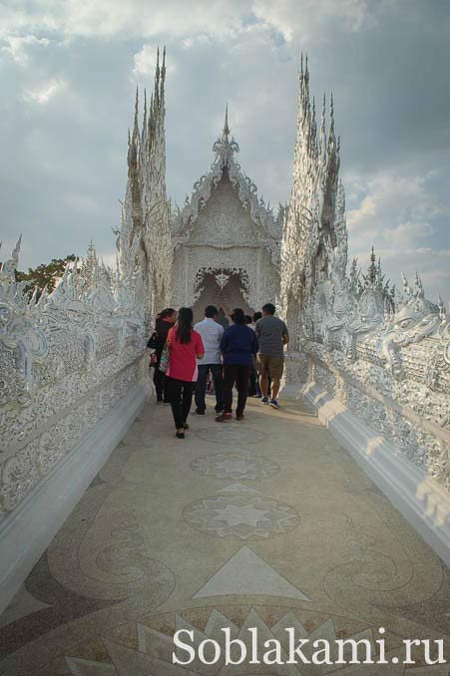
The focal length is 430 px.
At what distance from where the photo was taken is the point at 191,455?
3398 mm

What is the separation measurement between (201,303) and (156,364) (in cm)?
606

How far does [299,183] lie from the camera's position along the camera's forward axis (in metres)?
7.52

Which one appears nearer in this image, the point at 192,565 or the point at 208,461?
the point at 192,565

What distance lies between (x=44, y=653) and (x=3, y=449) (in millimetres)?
668

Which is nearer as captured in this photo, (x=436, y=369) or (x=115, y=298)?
(x=436, y=369)

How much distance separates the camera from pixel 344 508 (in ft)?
7.96

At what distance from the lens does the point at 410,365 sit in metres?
2.44

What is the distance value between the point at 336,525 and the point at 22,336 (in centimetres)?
175

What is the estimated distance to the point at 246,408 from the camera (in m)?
5.48

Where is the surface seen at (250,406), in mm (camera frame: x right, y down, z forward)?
(337, 887, 5641)

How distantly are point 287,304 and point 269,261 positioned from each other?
186 cm

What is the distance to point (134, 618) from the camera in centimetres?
147

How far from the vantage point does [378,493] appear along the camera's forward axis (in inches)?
104

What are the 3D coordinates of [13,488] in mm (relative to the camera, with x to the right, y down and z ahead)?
(-834, 592, 1714)

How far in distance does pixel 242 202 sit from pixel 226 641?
8.98 metres

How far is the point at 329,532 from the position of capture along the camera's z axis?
7.00 ft

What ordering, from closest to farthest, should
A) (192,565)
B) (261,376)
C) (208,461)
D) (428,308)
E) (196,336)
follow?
(192,565) < (428,308) < (208,461) < (196,336) < (261,376)

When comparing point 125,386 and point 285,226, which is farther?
point 285,226

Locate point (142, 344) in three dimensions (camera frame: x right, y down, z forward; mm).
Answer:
(-1176, 92, 6168)

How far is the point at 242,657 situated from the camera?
1.33m

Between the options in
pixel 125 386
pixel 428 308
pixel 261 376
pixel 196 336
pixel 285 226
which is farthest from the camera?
pixel 285 226

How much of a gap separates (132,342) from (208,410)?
1252mm
